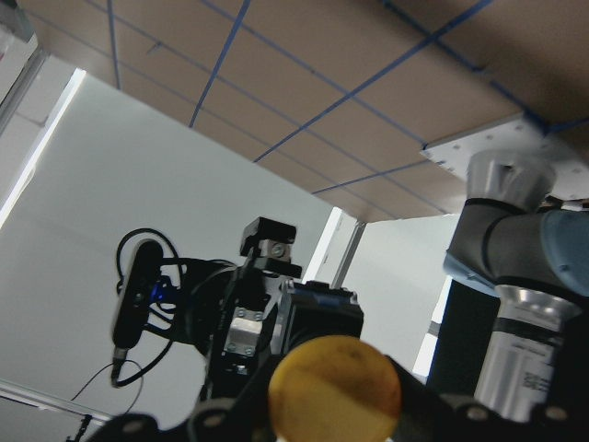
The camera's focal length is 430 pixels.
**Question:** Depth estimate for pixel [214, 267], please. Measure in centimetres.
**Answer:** 33.8

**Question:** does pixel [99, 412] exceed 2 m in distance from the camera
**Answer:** Nope

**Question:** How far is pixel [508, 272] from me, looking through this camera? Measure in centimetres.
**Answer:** 63.4

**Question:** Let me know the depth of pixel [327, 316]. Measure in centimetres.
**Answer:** 17.1

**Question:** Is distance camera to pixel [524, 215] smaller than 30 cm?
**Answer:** Nope

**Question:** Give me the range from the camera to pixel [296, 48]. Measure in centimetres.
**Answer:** 73.1

